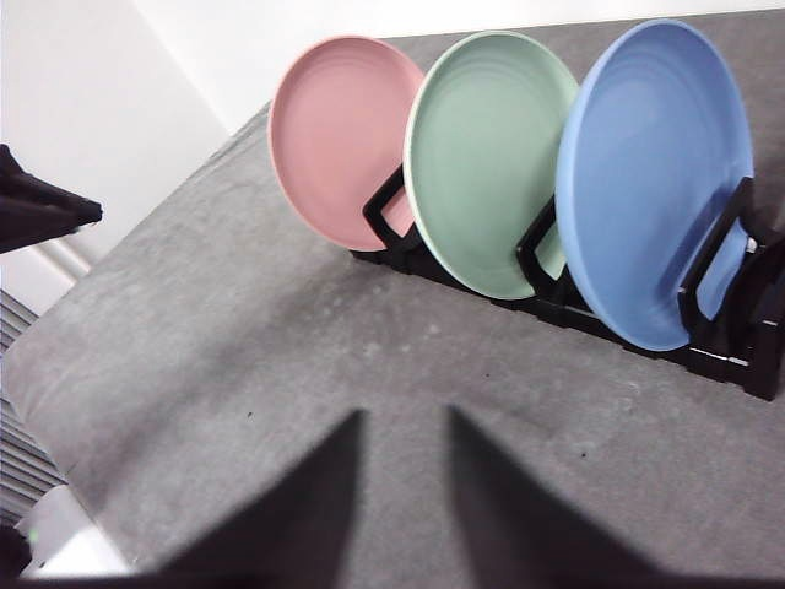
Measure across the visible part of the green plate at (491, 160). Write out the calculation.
True size ≈ 18.5 cm
Opposite edges: (456, 279), (508, 32)
Size in pixels = √((508 - 456)² + (279 - 32)²) = 252 px
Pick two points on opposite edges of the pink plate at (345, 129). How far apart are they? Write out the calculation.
True size ≈ 18.5 cm
Opposite edges: (314, 229), (359, 37)
Size in pixels = √((359 - 314)² + (229 - 37)²) = 197 px
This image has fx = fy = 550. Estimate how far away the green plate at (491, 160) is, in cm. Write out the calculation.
Depth = focal length × true size / size in pixels = 550 × 18.5 / 252 = 40.4 cm
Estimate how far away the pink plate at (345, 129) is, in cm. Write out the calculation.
Depth = focal length × true size / size in pixels = 550 × 18.5 / 197 = 51.6 cm
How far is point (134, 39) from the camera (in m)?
1.40
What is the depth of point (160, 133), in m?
1.52
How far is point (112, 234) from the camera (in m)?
1.50
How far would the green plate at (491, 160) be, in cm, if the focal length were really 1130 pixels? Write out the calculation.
Depth = focal length × true size / size in pixels = 1130 × 18.5 / 252 = 83.0 cm
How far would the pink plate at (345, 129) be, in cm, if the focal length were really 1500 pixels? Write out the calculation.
Depth = focal length × true size / size in pixels = 1500 × 18.5 / 197 = 140.9 cm
